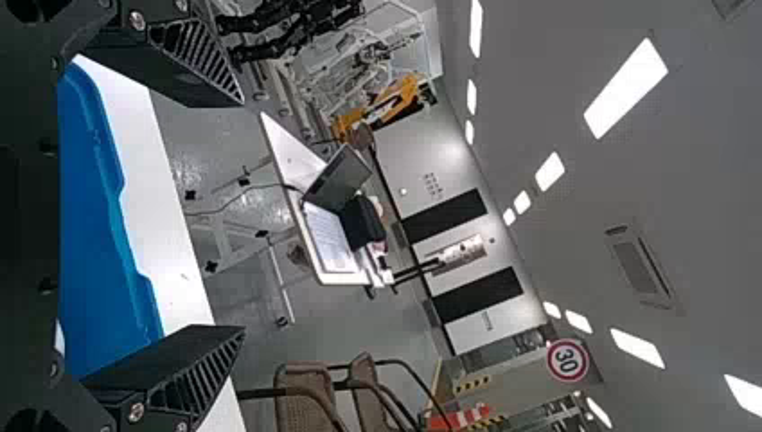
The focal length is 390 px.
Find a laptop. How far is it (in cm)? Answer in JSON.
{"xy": [335, 188], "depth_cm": 137.6}
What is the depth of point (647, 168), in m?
3.080
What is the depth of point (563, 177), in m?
4.835
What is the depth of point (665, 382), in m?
4.404
